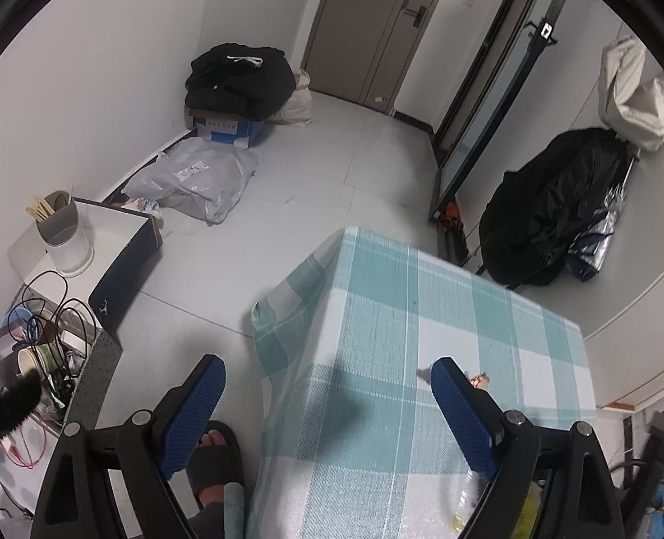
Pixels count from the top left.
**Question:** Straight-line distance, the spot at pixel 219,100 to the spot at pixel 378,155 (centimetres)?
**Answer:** 91.5 centimetres

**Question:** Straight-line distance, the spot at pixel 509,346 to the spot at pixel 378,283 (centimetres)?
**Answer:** 17.5 centimetres

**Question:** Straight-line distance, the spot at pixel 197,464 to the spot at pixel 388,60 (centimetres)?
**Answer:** 257.8 centimetres

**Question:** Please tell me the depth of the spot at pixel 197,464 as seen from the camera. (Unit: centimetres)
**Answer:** 35.5 centimetres

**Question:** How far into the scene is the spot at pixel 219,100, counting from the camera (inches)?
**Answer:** 32.6 inches

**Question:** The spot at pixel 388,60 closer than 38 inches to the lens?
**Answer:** No

